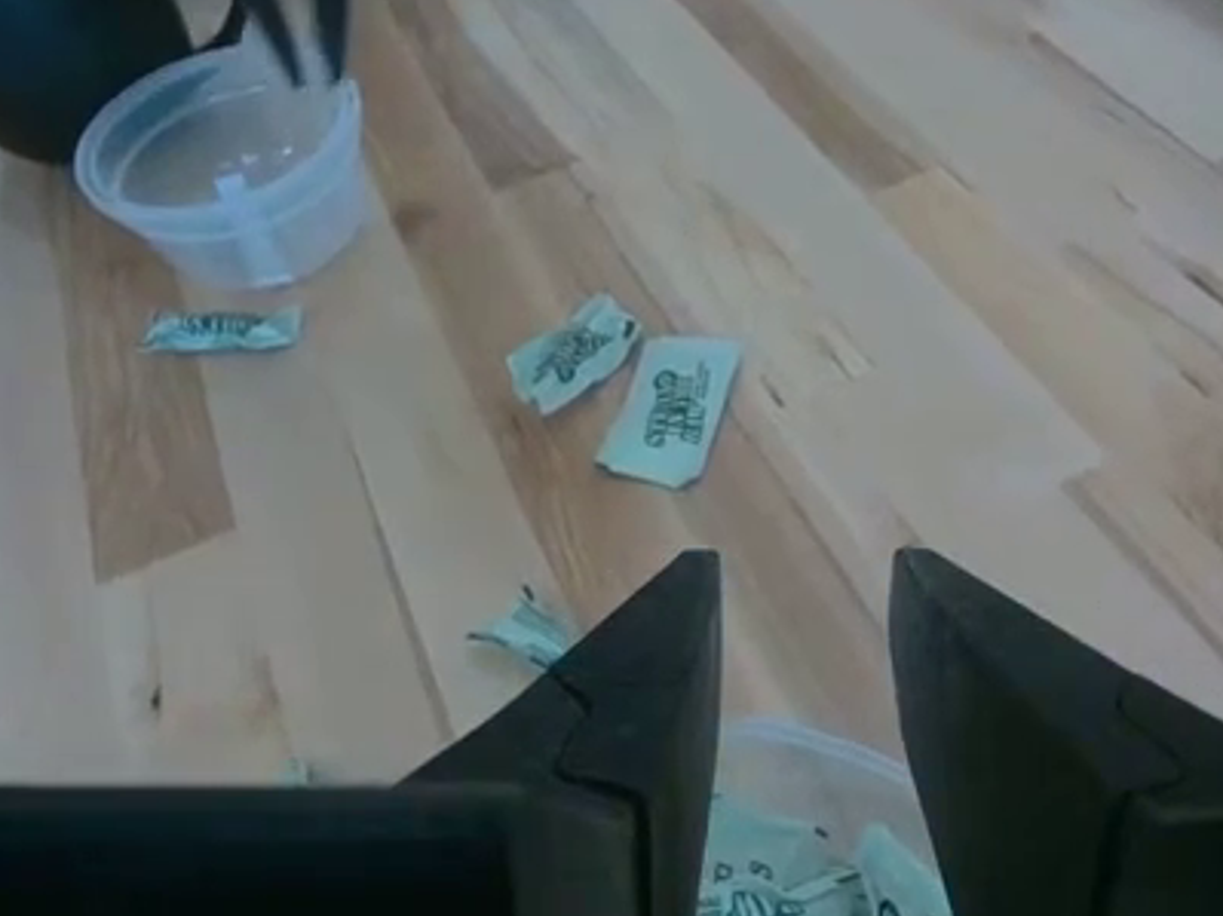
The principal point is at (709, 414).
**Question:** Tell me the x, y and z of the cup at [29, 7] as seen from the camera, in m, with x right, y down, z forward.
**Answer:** (-0.273, -0.163, 0.395)

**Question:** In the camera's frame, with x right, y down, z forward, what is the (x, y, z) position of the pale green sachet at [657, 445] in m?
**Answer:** (-0.018, 0.010, 0.338)

